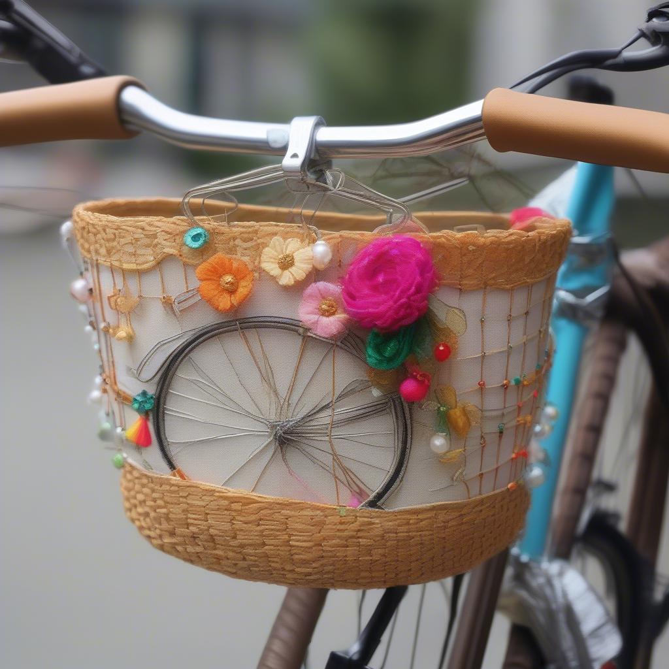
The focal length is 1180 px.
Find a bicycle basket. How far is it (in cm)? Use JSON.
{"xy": [321, 383], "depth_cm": 69.9}
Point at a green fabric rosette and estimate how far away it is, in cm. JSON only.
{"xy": [389, 347], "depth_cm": 67.7}
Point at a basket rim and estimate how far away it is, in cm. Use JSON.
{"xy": [249, 238], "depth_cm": 68.3}
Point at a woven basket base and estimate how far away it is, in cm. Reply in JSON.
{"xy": [318, 532], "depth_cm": 71.3}
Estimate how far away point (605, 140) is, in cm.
65.4
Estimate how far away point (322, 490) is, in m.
0.716
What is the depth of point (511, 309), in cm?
71.7
